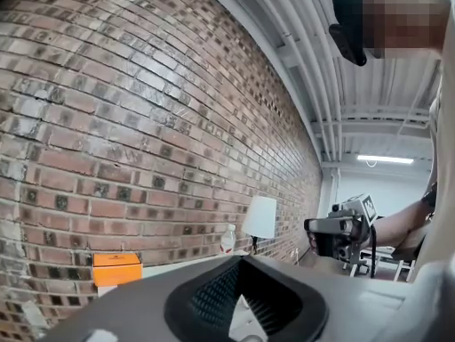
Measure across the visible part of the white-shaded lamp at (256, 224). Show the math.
Actual span ≈ 14.8 cm
Endpoints: (243, 223), (274, 226)
Span in the image = √((274 − 243)² + (226 − 223)²) = 31 px
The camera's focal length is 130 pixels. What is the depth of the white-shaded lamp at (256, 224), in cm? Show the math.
Depth = focal length × actual span ÷ span in the image = 130 × 14.8 ÷ 31 = 62.1 cm
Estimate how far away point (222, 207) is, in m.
0.770
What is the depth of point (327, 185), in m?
3.919
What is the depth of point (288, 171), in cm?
156.6
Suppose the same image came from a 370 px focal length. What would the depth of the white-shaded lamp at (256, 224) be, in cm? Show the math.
Depth = focal length × actual span ÷ span in the image = 370 × 14.8 ÷ 31 = 176.6 cm
